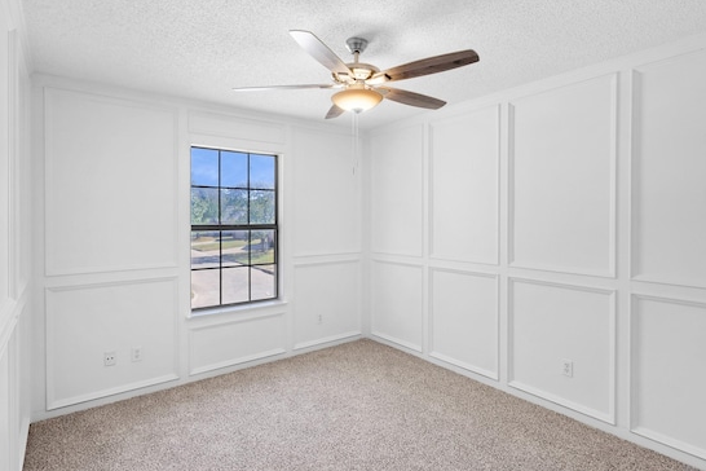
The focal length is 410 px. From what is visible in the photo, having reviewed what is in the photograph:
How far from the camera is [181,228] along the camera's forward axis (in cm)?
357

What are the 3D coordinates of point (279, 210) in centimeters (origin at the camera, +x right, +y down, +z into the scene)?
(-74, -26, 424)

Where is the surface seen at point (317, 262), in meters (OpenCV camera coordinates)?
(-0.38, 0.28, 4.44)

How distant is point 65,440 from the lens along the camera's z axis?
2.70 metres

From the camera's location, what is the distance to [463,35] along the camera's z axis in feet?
7.59

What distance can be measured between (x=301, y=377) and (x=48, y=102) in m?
2.89

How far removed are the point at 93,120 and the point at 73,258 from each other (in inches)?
40.8

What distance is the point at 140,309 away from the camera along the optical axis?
11.1 ft

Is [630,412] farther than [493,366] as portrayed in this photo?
No

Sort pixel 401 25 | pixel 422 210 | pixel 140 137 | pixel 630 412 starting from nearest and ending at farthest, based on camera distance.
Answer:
1. pixel 401 25
2. pixel 630 412
3. pixel 140 137
4. pixel 422 210

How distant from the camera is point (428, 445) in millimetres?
2612

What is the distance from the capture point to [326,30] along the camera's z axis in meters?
2.25

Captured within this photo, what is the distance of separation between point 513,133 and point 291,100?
1867 mm

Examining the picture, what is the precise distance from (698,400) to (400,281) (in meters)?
2.57

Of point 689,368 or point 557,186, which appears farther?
point 557,186

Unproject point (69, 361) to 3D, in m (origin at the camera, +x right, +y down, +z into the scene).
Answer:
(-2.09, 0.93, 3.10)

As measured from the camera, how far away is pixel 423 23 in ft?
7.09

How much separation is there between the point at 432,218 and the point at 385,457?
7.26 feet

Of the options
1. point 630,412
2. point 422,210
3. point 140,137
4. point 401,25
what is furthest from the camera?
point 422,210

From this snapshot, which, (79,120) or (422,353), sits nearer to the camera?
(79,120)

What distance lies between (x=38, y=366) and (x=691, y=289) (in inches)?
169

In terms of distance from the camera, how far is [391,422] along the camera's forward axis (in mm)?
2904

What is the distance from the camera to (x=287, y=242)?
4224 millimetres
